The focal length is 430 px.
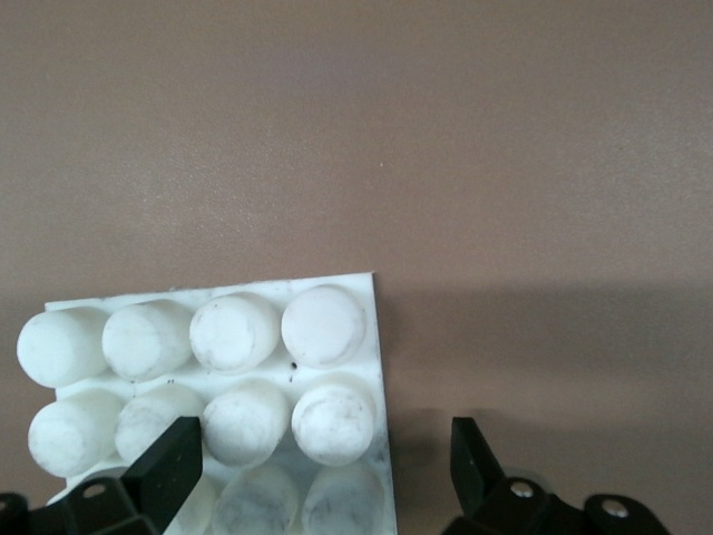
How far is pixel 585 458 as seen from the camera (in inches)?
5.99

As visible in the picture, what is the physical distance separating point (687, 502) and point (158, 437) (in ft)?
0.589

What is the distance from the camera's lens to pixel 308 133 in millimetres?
159

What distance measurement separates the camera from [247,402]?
14.7 cm

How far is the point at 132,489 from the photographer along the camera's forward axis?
111mm

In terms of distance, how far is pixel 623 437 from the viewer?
0.495ft

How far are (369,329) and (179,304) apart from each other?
7.1cm

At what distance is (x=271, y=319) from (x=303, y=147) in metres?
0.064

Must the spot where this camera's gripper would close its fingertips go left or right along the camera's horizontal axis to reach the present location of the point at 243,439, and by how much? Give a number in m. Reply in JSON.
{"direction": "left", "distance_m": 0.028}

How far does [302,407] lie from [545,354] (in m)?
0.087

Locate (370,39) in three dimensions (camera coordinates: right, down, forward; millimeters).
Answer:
(4, -83, 155)

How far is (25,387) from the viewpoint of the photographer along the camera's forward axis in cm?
17.4

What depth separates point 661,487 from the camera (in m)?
0.150

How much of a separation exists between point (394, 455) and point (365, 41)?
152 millimetres

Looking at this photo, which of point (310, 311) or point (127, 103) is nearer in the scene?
point (310, 311)

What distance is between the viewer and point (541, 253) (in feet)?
0.498

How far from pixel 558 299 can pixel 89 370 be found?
169mm

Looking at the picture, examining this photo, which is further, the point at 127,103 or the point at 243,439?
the point at 127,103

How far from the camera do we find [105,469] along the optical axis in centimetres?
16.0

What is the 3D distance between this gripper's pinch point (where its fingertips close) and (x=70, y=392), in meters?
0.101

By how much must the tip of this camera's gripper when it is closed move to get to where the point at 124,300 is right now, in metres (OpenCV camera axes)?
(-0.080, -0.048, 0.001)

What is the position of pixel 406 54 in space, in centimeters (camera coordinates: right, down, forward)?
(1.7, -7.7, 15.4)

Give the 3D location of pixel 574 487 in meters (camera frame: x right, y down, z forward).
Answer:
(0.077, 0.078, 0.153)

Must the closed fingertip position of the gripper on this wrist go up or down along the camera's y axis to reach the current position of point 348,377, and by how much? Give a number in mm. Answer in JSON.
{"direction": "up", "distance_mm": 21}
